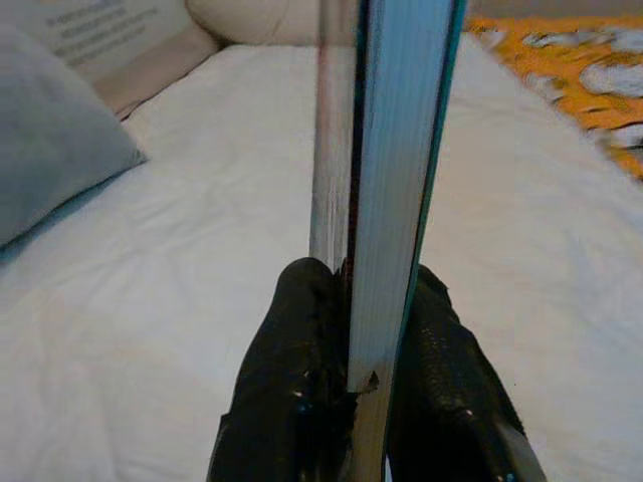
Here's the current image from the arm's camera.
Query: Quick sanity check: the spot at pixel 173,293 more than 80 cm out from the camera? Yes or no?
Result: No.
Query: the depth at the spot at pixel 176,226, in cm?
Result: About 45.6 cm.
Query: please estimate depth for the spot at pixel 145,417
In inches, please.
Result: About 11.4 in.
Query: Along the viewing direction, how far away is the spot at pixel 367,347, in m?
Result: About 0.065 m.
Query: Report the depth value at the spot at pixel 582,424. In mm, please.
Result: About 262 mm.
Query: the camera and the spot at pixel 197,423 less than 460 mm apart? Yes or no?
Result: Yes.
